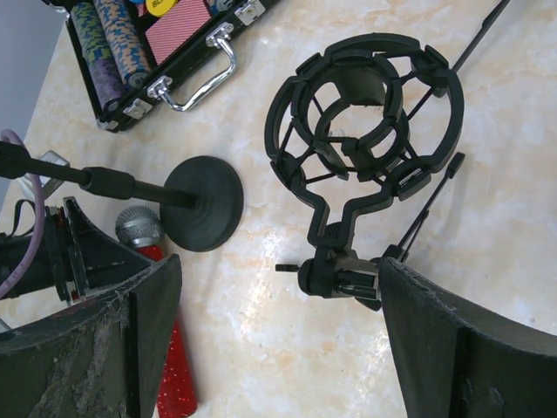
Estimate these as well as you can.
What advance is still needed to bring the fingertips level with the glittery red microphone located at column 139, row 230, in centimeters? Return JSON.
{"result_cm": 17.9}
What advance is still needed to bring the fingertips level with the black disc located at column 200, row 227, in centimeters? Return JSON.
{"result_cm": 17.3}
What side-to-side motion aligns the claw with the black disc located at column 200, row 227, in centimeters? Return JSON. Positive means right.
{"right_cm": -9.2}
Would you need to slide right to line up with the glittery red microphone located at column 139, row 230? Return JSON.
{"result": false}
